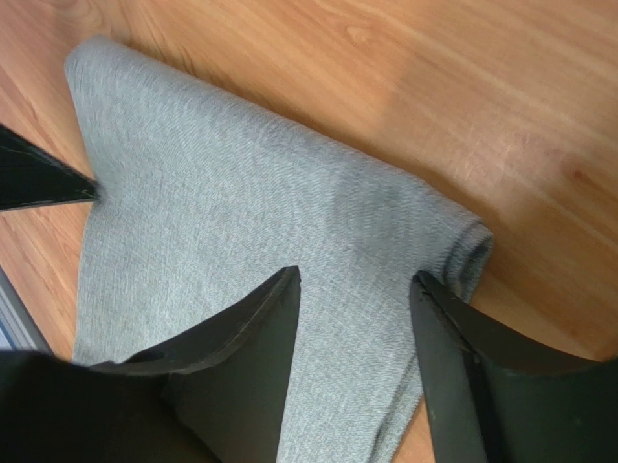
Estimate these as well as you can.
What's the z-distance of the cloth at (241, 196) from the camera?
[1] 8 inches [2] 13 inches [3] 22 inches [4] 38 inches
1
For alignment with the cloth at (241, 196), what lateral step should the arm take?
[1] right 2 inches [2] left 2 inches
2
